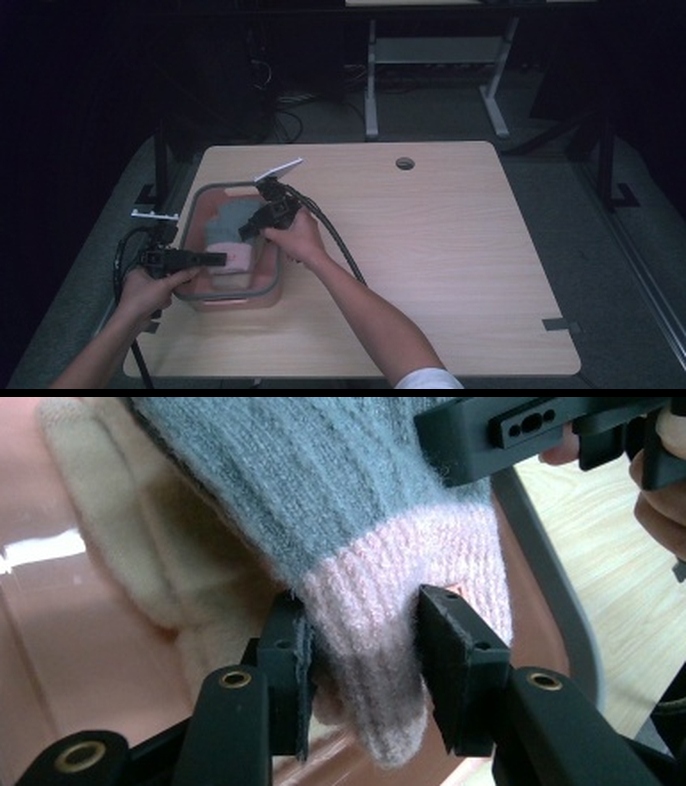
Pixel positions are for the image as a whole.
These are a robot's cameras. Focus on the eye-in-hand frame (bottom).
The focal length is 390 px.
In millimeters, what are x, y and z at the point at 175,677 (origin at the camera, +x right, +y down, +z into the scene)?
(-69, 35, 156)

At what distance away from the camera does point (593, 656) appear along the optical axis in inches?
6.39

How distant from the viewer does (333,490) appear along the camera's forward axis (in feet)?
0.288

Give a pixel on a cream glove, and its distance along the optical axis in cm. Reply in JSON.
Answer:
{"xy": [123, 547], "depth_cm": 13.9}

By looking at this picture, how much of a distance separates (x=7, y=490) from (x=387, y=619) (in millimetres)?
151

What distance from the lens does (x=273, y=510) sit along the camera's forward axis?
0.082 meters

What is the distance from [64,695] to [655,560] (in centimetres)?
62.3

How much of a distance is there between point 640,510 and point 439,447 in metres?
0.123

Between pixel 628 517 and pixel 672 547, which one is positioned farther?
pixel 628 517

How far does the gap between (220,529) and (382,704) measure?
92mm

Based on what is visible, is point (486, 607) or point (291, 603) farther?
point (486, 607)

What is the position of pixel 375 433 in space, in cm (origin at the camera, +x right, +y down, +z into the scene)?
(0.8, -3.9, 9.6)

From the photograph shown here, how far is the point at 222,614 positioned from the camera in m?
0.144

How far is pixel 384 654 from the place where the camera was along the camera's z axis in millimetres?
90

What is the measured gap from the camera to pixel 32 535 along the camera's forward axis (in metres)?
0.140

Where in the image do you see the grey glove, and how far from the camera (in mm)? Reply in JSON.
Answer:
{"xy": [310, 467], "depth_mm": 86}

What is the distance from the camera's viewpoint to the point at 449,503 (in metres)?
0.103

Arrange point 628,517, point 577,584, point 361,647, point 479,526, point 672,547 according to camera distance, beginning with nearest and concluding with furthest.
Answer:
point 361,647, point 479,526, point 672,547, point 577,584, point 628,517

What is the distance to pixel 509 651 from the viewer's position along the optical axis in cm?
7.1
